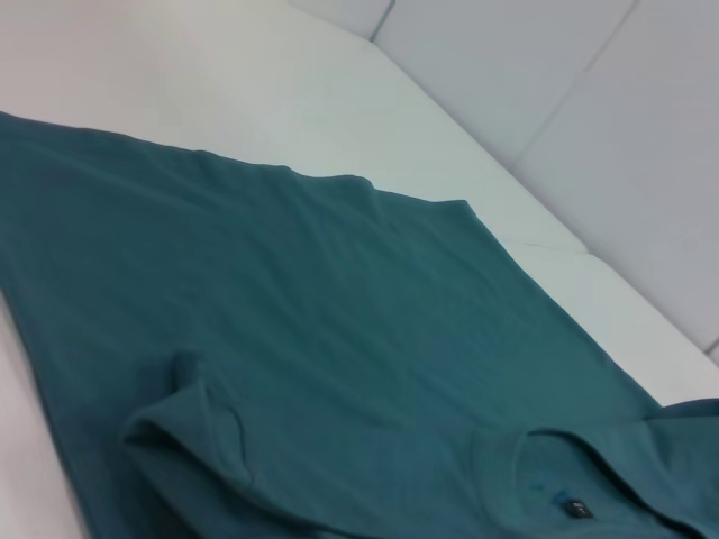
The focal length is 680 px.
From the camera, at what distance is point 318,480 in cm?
31.0

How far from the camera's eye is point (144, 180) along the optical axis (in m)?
0.439

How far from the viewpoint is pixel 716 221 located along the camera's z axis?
86.1 cm

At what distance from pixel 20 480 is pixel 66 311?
3.44 inches

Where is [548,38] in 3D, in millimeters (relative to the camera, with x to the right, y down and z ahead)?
(294, -354, 1033)

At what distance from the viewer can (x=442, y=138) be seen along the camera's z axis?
0.988 meters

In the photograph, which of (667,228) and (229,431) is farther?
(667,228)

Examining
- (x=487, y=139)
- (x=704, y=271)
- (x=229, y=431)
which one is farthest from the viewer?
(x=487, y=139)

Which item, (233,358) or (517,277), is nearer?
(233,358)

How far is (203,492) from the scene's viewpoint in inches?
10.75

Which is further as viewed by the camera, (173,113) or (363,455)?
(173,113)

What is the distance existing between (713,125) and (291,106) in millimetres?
536

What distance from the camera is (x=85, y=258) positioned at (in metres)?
0.348

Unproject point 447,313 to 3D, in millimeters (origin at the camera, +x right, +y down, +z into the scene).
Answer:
(73, 30, 520)

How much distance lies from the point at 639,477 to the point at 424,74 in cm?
87.1

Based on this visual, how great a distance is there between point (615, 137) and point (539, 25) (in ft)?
0.726

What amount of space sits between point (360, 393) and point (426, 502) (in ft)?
0.228

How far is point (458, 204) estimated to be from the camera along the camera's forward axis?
708 millimetres

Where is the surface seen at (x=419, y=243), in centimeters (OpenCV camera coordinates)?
(5.9, -2.8, 60.1)

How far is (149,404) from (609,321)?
0.585m

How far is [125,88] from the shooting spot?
0.543 m

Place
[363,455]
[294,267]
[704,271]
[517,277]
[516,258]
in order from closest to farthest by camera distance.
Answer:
[363,455] < [294,267] < [517,277] < [516,258] < [704,271]

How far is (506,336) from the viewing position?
546mm
